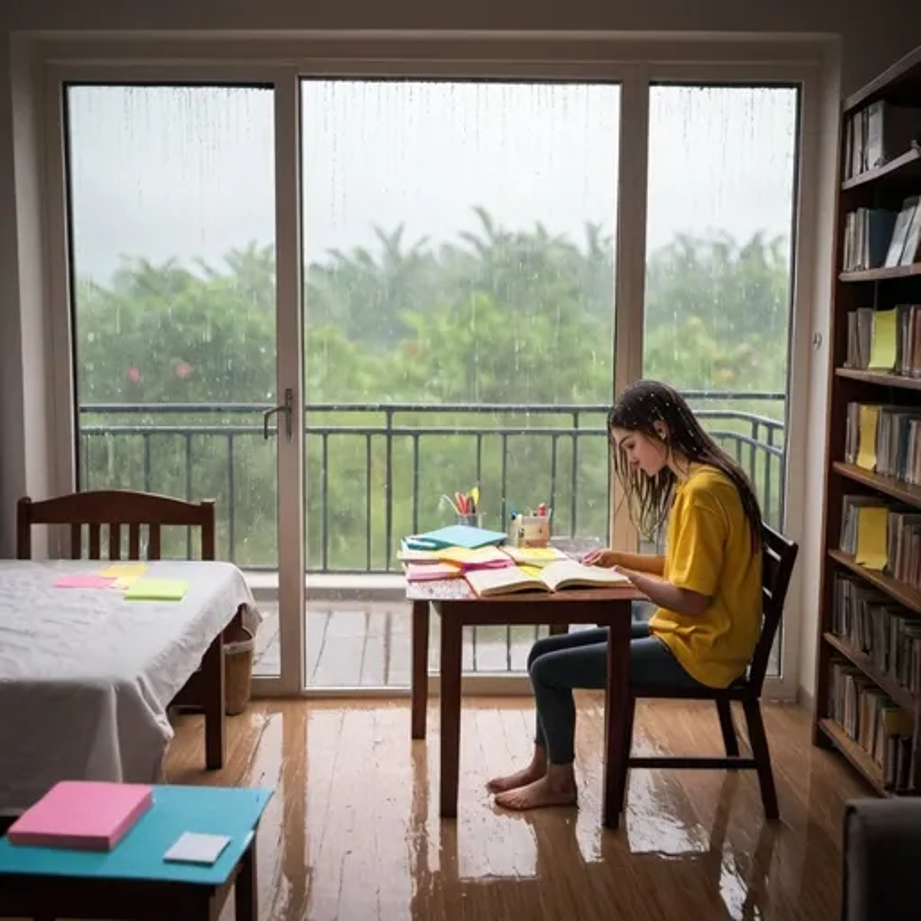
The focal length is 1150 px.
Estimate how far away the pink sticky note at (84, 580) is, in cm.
303.1
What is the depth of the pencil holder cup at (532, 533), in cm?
327.5
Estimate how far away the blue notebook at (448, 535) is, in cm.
324.8
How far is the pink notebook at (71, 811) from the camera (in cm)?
181.4
